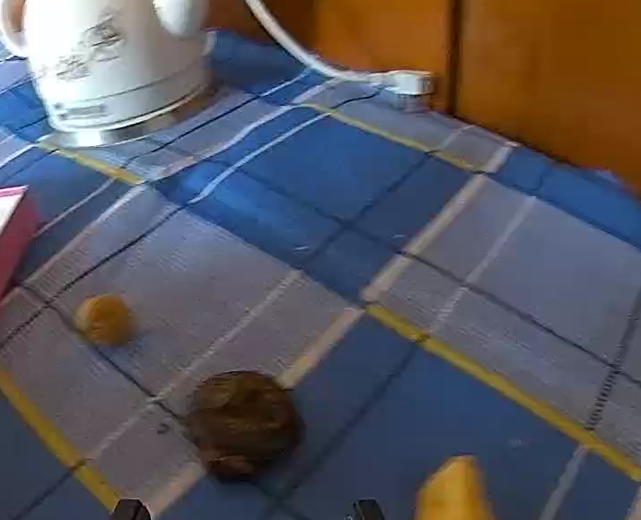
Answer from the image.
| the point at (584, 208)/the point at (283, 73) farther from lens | The point at (283, 73) |
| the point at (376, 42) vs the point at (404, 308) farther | The point at (376, 42) |
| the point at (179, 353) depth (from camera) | 10.3 inches |
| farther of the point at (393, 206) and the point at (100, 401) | The point at (393, 206) |
